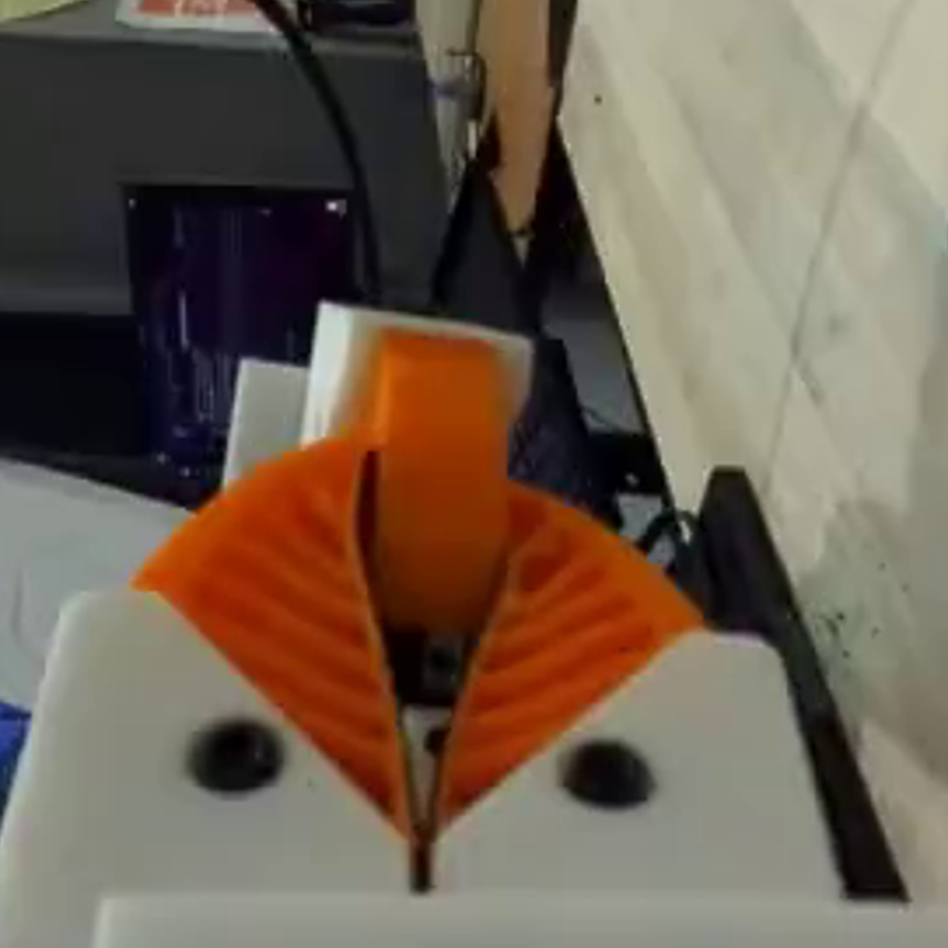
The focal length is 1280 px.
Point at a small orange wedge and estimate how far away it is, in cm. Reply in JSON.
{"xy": [439, 456], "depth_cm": 18.8}
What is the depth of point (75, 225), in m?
3.131
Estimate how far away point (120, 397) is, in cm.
325.9
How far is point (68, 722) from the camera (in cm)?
14.6
